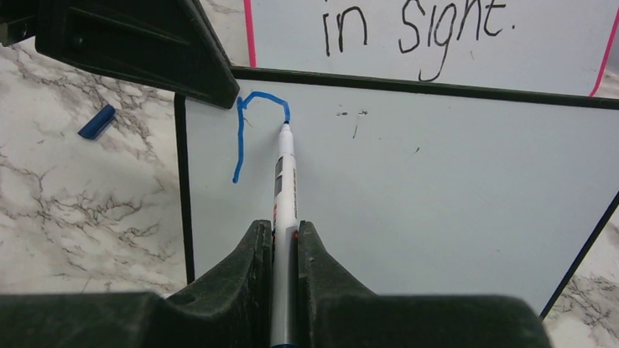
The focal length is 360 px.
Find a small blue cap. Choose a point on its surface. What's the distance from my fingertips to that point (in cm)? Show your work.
Where the fingertips would meet: pixel (286, 229), depth ≈ 14.9 cm
Small blue cap: pixel (97, 122), depth ≈ 35.8 cm
Forward = object depth - fingertip depth = 35.8 - 14.9 = 20.9 cm
Right of the fingertips ≈ -19.5 cm
Down from the fingertips ≈ -8.0 cm
Distance = sqrt(forward^2 + right^2 + down^2) = sqrt(20.9^2 + (-19.5)^2 + (-8.0)^2) = 29.7 cm
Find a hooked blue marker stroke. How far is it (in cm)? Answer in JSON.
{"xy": [241, 129], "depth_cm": 20.2}
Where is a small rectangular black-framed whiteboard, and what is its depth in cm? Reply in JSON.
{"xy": [445, 173], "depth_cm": 22.8}
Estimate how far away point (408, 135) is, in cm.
21.2
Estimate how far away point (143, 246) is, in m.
0.326
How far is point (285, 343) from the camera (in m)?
0.104
